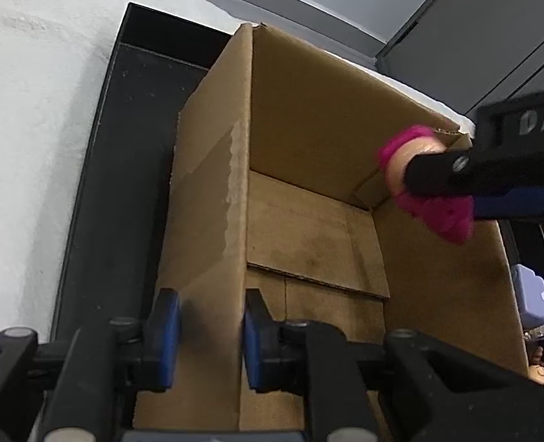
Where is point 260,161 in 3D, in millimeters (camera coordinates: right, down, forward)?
(-7, -37, 299)

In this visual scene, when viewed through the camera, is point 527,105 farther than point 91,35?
No

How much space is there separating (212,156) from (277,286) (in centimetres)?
10.0

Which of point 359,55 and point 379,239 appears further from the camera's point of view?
point 359,55

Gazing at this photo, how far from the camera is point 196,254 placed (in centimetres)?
18.2

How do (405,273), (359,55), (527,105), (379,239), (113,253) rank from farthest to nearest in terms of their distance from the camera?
(359,55) > (379,239) > (405,273) > (113,253) > (527,105)

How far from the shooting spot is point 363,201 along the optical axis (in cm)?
33.5

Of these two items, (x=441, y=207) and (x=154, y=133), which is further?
(x=154, y=133)

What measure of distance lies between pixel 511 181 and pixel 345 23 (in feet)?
4.914

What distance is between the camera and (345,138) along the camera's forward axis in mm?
288

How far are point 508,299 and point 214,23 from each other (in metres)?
0.305

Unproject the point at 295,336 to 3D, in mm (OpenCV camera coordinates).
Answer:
(6, 26, 108)

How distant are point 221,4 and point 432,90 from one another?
678 mm

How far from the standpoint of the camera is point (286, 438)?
63 mm

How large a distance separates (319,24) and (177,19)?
4.241ft

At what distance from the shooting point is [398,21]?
150.5 centimetres

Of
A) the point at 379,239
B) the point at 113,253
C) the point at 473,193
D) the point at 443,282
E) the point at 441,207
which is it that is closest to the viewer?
the point at 473,193

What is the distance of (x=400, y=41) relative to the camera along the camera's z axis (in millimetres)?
1539

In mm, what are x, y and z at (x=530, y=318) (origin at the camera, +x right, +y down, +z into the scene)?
(209, 80, 344)

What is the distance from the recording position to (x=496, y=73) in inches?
45.92

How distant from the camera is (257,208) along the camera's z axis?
0.954ft

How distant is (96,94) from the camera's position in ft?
0.924

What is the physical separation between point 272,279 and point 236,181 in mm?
114
